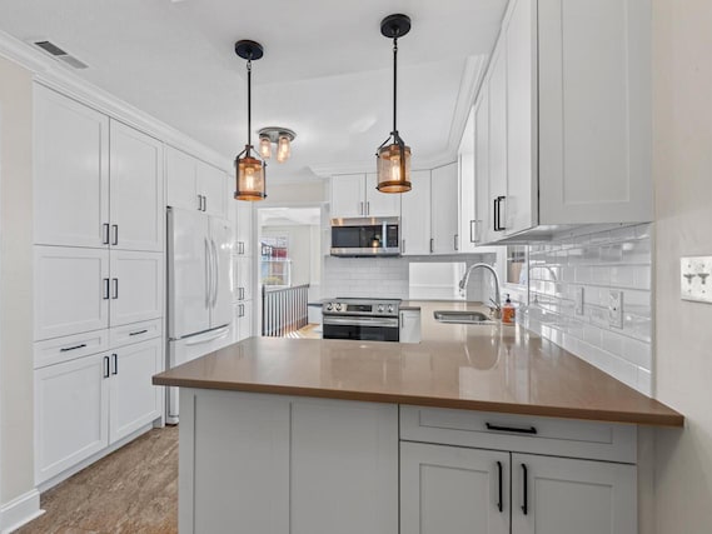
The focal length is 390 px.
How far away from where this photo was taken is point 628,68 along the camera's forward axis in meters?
1.18

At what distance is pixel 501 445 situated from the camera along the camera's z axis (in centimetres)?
120

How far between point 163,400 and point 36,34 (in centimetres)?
257

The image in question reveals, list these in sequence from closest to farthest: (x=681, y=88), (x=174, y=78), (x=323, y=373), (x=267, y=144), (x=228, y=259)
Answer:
(x=681, y=88)
(x=323, y=373)
(x=174, y=78)
(x=267, y=144)
(x=228, y=259)

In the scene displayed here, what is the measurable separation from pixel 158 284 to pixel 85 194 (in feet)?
2.95

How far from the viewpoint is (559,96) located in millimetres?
1205

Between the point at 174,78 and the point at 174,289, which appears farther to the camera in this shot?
the point at 174,289

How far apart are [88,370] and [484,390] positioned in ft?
7.83

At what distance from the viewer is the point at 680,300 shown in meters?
1.05

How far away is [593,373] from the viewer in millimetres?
1403

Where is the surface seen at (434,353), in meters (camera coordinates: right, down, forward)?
(0.35, 0.38, 1.76)

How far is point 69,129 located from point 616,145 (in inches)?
107

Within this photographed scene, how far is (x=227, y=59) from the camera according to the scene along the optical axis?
1.80 meters

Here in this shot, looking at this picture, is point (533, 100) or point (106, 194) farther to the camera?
point (106, 194)

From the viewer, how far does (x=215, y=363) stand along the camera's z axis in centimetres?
153

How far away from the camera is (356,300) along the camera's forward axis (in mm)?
4180

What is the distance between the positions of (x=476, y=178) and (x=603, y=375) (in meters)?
1.30

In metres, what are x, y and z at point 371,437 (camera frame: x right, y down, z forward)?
(0.05, 0.55, 1.28)

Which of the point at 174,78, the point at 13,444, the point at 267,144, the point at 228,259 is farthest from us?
the point at 228,259

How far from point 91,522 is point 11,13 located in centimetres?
245

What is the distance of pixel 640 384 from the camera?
1.21m

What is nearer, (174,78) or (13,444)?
(13,444)

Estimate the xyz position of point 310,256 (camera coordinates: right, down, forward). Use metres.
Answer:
(-1.09, -0.24, 9.30)
